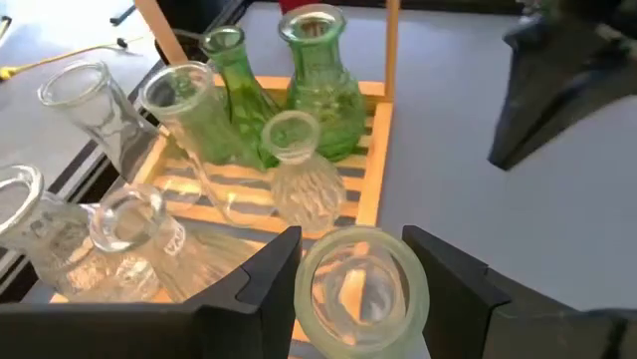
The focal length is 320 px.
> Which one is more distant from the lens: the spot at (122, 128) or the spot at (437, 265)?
From the camera's viewpoint, the farther of the spot at (122, 128) and the spot at (437, 265) is the spot at (122, 128).
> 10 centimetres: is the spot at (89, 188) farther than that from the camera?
Yes
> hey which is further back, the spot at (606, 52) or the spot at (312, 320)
Checking the spot at (606, 52) against the spot at (312, 320), the farther from the camera turns out to be the spot at (606, 52).
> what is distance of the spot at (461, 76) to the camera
From the lens, the spot at (461, 76) is about 37.3 centimetres away.
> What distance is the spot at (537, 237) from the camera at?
The distance from the camera to the spot at (537, 237) is 26.0 centimetres.
